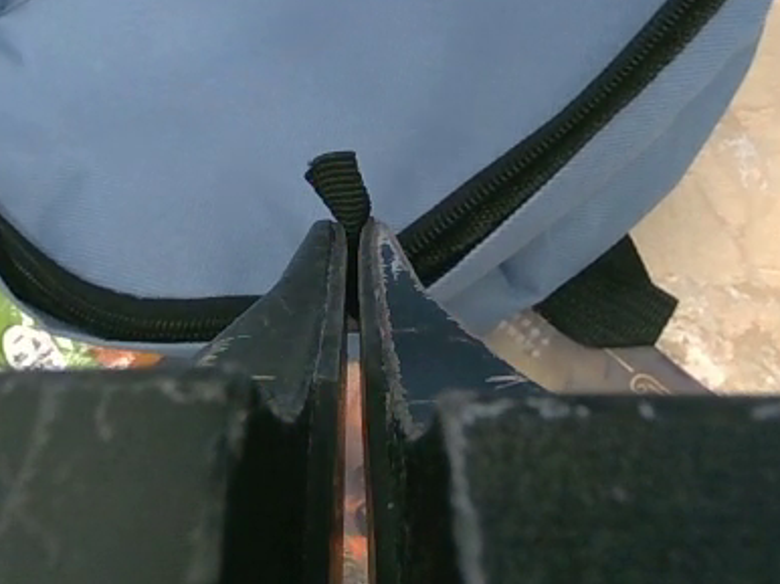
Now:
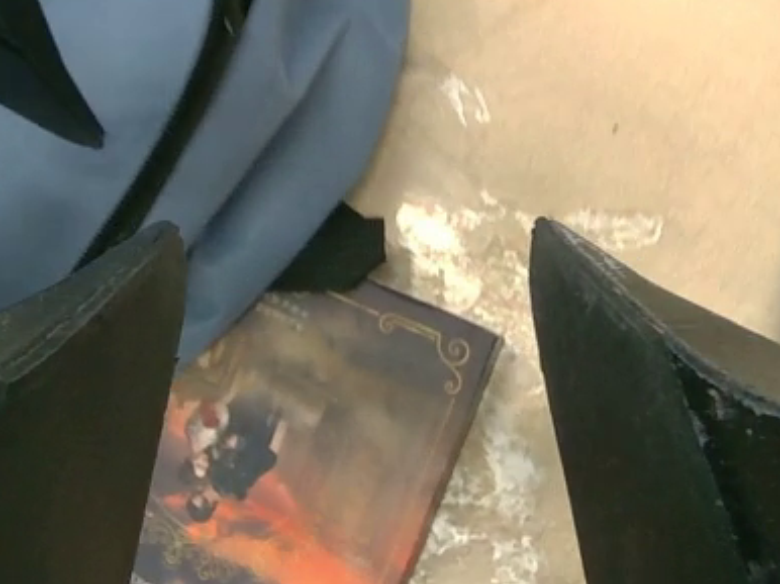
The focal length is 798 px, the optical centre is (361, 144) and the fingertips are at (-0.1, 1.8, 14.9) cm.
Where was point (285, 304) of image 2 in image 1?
[526, 324]
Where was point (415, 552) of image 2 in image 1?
out of view
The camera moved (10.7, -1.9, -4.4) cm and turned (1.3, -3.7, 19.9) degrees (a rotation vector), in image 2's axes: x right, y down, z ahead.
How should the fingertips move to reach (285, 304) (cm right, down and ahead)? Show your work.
Match in image 1: (526, 324)
Lens distortion: small
Without the rotation = (526, 324) rotated by (-1.3, 3.7, -19.9) degrees = (637, 269)
Disparity in x = 637 - 285 = 352 px
Pixels from centre = 637 - 361 = 276 px
Depth = (focal length * move right - pixels from centre * move ahead) / disparity = (798 * 10.7 - 276 * (-4.4)) / 352 = (8538.6 - (-1214.4)) / 352 = 9753 / 352 = 27.7 cm
Right of the camera = (x - centre x) * depth / focal length = (285 - 361) * 27.7 / 798 = -2.6 cm
Down from the camera = (y - centre y) * depth / focal length = (304 - 144) * 27.7 / 798 = 5.6 cm
Offset = (right, down, depth) - fingertips = (-2.6, 5.6, 27.7) - (-0.1, 1.8, 14.9) = (-2.5, 3.8, 12.8) cm
If I closed now, would that point be between the fingertips? no
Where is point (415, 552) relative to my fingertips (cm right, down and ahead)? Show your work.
Match in image 1: out of view, so can't triangulate
Depth by eye: about 24.6 cm
Right of the camera = (x - centre x) * depth / focal length = (415 - 361) * 24.6 / 798 = 1.7 cm
Down from the camera = (y - centre y) * depth / focal length = (552 - 144) * 24.6 / 798 = 12.6 cm
Offset = (right, down, depth) - fingertips = (1.7, 12.6, 24.6) - (-0.1, 1.8, 14.9) = (1.8, 10.8, 9.7) cm
If I closed now, would that point be between the fingertips? no
